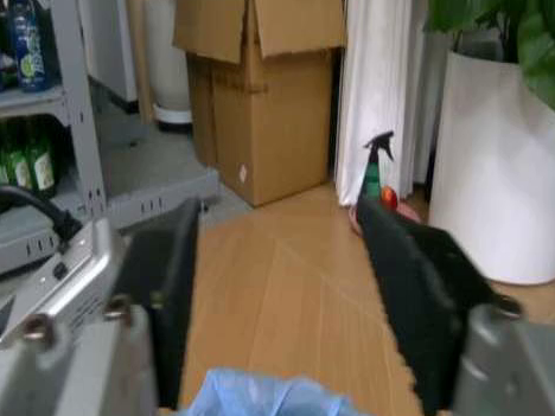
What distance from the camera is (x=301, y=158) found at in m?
1.411

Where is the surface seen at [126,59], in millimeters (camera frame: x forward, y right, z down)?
(2157, -886, -652)

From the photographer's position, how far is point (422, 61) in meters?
1.265

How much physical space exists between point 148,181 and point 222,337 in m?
0.794

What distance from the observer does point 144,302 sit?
75 mm

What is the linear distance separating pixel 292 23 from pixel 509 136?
2.086ft

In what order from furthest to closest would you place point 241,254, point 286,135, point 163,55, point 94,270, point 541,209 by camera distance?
1. point 163,55
2. point 286,135
3. point 241,254
4. point 541,209
5. point 94,270

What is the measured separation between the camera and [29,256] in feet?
3.275

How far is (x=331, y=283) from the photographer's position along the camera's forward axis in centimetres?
102.2

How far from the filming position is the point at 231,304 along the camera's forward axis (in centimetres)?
95.0

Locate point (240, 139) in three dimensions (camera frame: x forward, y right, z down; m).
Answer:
(1.334, -0.134, -0.181)

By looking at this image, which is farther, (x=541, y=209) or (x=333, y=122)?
(x=333, y=122)

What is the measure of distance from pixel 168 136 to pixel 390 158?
1174 millimetres

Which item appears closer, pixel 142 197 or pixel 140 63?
pixel 142 197

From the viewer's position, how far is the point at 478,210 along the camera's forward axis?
3.309 feet

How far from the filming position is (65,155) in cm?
121.5

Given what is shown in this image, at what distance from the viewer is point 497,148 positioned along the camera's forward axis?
3.109 feet

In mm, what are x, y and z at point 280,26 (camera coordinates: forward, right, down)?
(1172, 6, -415)

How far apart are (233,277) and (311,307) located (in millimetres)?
230

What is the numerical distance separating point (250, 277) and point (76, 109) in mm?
588

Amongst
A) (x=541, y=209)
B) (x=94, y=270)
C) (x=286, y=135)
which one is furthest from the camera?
(x=286, y=135)

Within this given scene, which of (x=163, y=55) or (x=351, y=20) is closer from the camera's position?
(x=351, y=20)

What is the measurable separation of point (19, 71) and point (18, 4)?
12.5 centimetres
